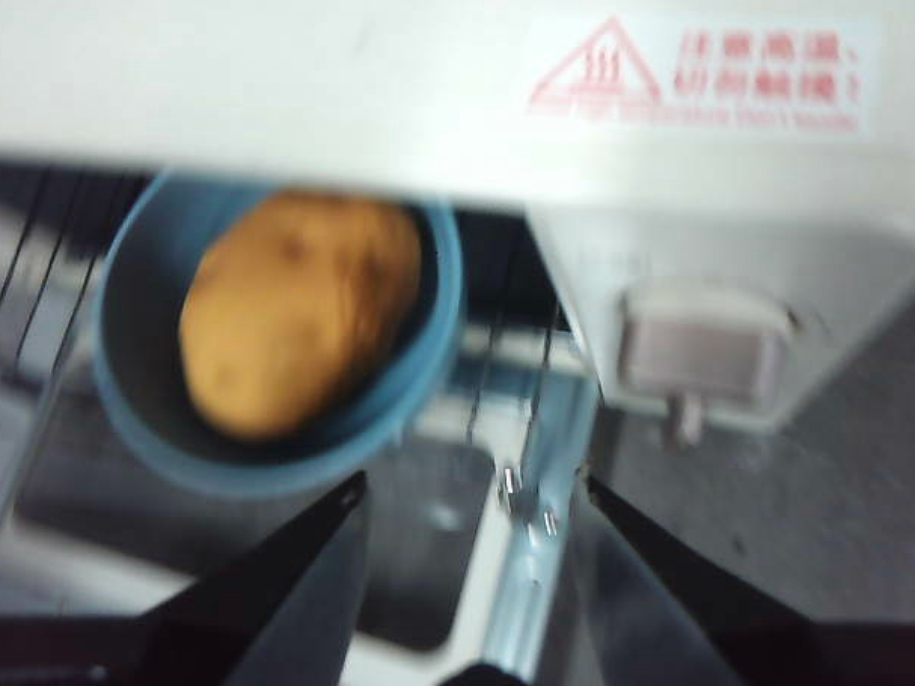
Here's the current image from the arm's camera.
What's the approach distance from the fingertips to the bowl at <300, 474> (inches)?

2.1 inches.

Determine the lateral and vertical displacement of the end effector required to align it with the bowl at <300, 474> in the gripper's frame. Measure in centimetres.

4.9 centimetres left, 2.9 centimetres down.

